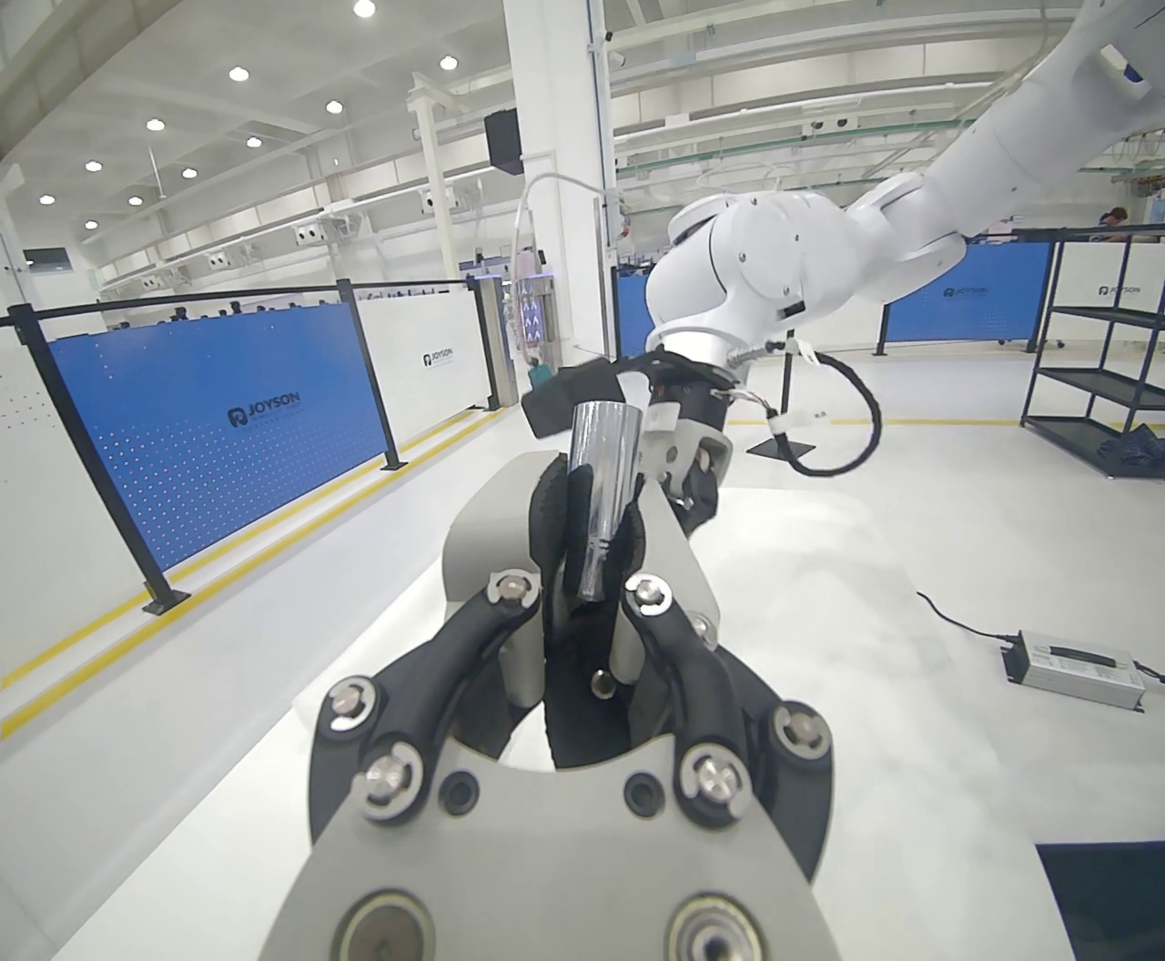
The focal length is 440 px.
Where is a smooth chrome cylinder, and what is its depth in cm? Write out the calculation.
Location: (604, 441)
Endpoints: (590, 600), (608, 401)
Size in the image = √((608 − 590)² + (600 − 401)²) = 200 px
True size ≈ 5.2 cm
Depth = focal length × true size ÷ size in the image = 440 × 5.2 ÷ 200 = 11.4 cm
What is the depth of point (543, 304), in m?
4.970
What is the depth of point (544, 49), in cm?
394.5
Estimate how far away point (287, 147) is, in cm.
501.2
